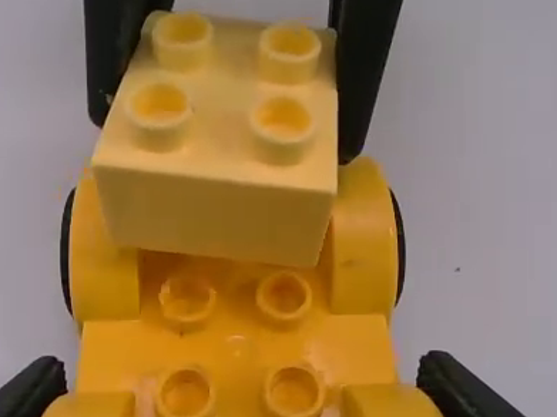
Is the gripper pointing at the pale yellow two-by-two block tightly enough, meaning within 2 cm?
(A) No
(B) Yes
(A)
